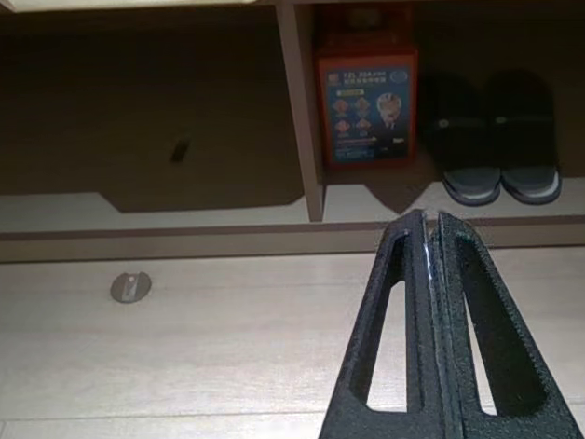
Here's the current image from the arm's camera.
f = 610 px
Guess how far the spot at (227, 123) is from the lens.
~40.7 inches.
need distance the spot at (227, 123) to the spot at (88, 166)
~8.9 inches.
In this picture, how far from the camera is the spot at (175, 259)?
~37.7 inches.
Distance of the spot at (84, 146) from the lens?
~40.9 inches.
Compute the depth of the spot at (537, 209) in camera coordinates.
~33.1 inches.
What is the distance between the camera and the spot at (88, 166)?
~39.7 inches.
Tell me if the spot at (249, 108) is nearer to the camera than 100 inches.
Yes.
